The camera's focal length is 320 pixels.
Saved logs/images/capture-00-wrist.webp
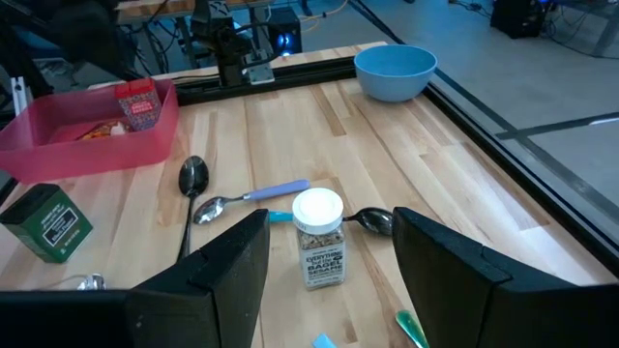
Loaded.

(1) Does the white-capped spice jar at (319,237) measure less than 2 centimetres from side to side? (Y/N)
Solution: N
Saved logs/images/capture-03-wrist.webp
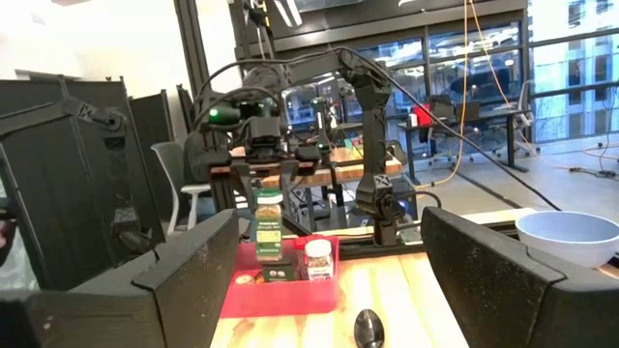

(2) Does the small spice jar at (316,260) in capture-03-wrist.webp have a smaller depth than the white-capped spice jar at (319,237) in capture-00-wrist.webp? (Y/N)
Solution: N
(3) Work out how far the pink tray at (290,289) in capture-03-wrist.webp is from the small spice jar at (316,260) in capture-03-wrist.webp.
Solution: Around 6.5 centimetres
